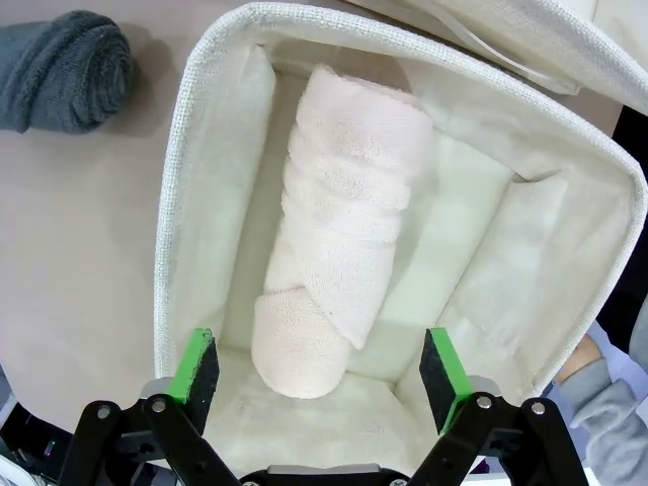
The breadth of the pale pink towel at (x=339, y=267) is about 6.7 centimeters.
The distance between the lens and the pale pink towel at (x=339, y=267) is 19.7 centimeters.
